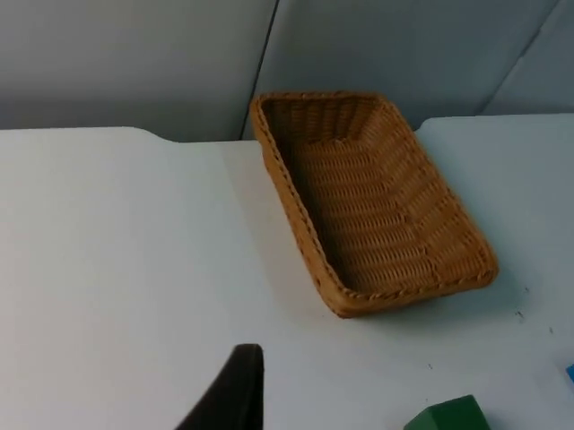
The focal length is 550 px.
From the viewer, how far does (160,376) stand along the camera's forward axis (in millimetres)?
474

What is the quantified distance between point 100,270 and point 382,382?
289 mm

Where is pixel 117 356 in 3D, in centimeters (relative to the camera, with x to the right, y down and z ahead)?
(-14.8, 11.3, 47.7)

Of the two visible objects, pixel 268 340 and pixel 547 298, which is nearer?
pixel 268 340

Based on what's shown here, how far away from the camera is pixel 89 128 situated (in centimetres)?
64.4

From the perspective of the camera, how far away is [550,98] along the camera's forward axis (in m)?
0.933

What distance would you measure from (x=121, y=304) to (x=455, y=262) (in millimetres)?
351

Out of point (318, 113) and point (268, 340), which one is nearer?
point (268, 340)

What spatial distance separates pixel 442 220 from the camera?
625mm

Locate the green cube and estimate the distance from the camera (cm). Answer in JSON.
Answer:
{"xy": [448, 416], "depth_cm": 46.3}

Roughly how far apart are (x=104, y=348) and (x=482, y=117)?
671mm

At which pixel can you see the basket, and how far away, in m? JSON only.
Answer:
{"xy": [368, 197], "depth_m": 0.681}

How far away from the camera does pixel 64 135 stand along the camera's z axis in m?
0.628

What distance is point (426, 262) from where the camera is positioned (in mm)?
629

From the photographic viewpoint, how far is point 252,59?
2.201 feet

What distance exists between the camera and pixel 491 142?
835 millimetres

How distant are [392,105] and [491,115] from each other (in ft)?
0.945

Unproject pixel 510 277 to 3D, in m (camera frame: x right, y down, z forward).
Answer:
(0.263, 0.062, 0.661)

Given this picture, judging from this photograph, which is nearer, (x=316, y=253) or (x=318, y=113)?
(x=316, y=253)
